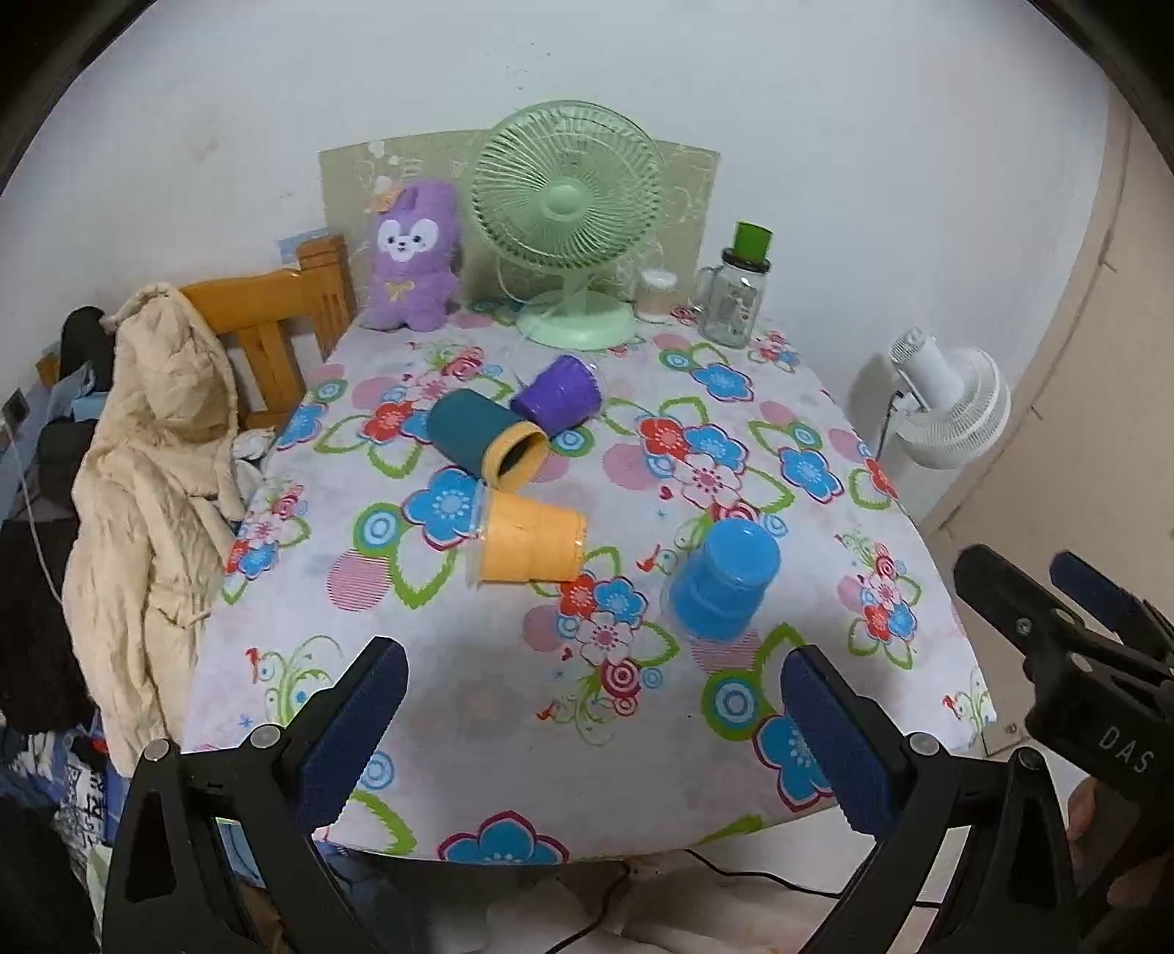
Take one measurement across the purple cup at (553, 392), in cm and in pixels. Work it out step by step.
True size: about 6.4 cm
Edges: (538, 375), (581, 423)
Size in pixels = sqrt((581 - 538)^2 + (423 - 375)^2) = 64 px
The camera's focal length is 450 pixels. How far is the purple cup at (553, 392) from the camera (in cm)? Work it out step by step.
Distance from the camera = focal length * true size / size in pixels = 450 * 6.4 / 64 = 45.0 cm
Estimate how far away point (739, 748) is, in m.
0.27
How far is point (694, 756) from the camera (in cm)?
26.6
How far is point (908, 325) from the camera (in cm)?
74.6
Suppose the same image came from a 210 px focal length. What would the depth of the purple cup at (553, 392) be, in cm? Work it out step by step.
Distance from the camera = focal length * true size / size in pixels = 210 * 6.4 / 64 = 21.0 cm
